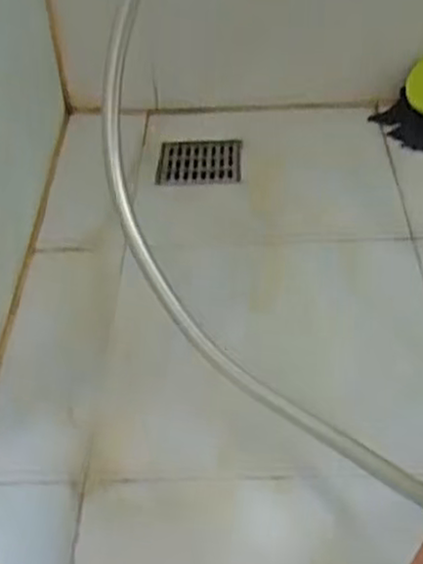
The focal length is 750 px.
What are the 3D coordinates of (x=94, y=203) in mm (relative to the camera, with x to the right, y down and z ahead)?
(-126, -83, 828)

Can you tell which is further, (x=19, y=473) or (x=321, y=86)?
(x=321, y=86)

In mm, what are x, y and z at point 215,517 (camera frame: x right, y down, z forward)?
(3, 174, 541)

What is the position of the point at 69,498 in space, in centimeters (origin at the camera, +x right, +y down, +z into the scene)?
(-10.7, 16.4, 55.8)

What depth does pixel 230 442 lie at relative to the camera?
22.92 inches

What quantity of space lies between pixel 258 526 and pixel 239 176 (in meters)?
0.487

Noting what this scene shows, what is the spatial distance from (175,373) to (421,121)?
522 mm

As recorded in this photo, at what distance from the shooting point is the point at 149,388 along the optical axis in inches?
24.24

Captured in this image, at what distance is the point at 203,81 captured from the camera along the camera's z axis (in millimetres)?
988

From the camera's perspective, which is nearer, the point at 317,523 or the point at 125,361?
the point at 317,523

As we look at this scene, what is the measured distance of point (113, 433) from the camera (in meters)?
0.597

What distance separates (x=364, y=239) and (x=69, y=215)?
1.033ft

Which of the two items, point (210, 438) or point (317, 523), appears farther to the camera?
point (210, 438)

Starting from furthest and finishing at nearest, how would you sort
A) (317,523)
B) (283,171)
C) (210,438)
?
(283,171) > (210,438) > (317,523)

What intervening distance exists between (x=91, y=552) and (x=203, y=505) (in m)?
0.088

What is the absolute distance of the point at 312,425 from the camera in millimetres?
542

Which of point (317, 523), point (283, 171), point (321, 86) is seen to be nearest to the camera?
point (317, 523)

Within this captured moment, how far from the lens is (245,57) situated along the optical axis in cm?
95.1

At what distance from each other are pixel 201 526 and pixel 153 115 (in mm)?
619

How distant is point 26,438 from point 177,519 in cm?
14.2

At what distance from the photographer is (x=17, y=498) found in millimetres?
559

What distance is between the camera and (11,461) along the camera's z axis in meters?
0.580

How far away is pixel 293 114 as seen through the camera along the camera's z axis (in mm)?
1021
